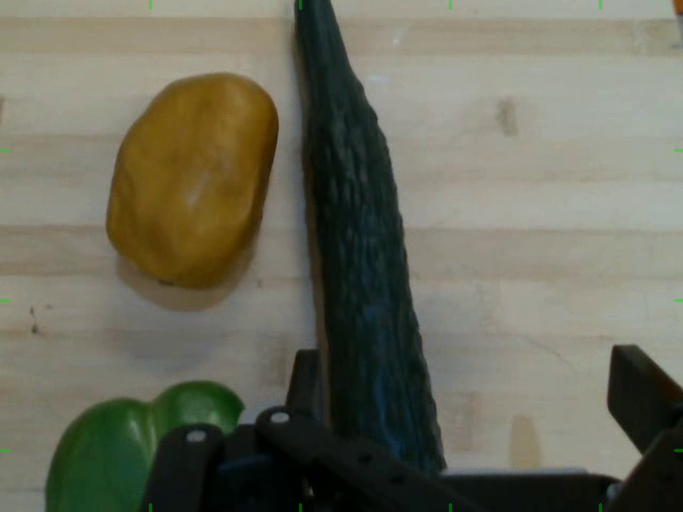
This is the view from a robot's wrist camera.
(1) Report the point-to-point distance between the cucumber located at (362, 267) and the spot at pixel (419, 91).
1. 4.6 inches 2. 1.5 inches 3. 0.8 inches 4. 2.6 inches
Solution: 1
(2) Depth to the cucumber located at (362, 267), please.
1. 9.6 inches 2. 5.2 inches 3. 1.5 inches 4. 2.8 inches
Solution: 1
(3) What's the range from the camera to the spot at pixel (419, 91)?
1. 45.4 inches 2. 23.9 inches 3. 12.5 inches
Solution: 3
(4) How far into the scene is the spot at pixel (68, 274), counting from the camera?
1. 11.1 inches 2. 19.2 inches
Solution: 1
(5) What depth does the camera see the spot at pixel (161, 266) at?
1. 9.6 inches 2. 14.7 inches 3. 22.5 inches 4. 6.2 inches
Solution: 1
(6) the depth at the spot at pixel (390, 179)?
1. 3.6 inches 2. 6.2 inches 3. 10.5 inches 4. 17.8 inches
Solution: 3
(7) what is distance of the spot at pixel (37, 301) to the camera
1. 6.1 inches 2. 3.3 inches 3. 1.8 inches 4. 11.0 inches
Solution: 4
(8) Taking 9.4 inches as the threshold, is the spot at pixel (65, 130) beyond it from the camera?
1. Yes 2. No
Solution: 1
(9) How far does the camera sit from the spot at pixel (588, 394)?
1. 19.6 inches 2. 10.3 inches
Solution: 2
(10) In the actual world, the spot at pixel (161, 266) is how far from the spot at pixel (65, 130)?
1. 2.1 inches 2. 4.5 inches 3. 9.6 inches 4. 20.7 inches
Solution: 2
